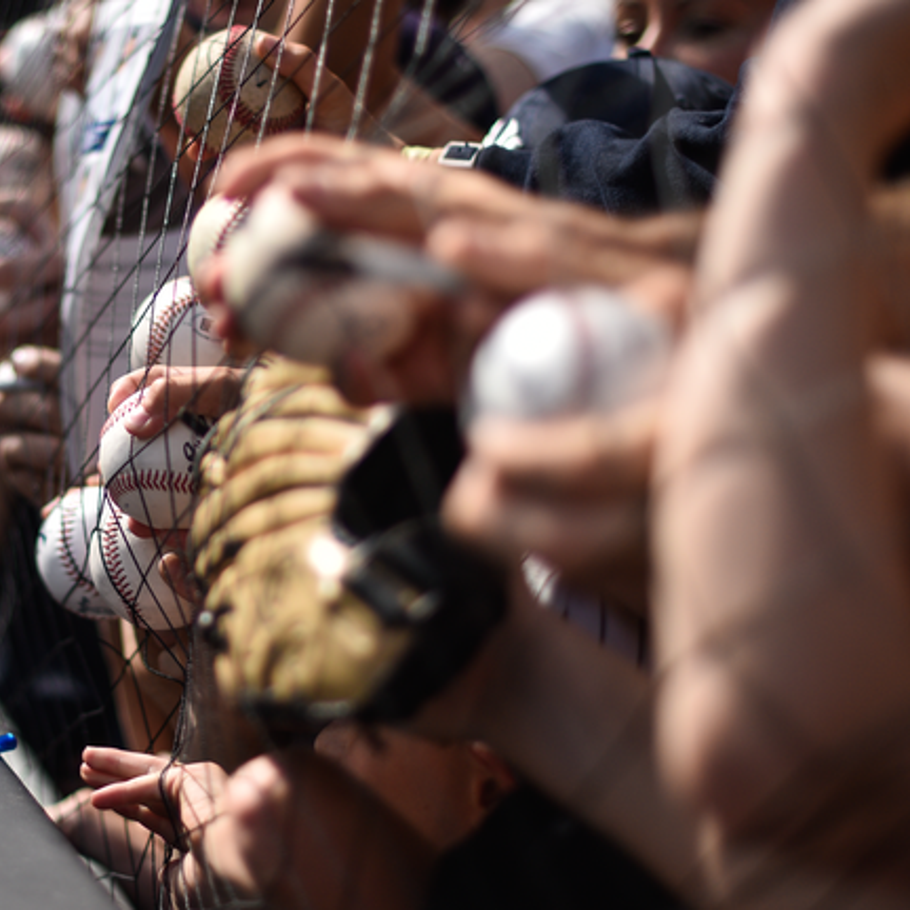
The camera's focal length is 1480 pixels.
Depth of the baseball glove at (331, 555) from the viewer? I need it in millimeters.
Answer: About 645 millimeters.
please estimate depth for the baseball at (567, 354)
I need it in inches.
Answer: About 22.6 inches.
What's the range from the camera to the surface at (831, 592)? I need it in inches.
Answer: About 22.5 inches.
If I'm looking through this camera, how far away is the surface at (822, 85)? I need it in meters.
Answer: About 0.595 meters.
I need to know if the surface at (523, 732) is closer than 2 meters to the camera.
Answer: Yes.
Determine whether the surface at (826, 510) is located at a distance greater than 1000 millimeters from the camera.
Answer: No.
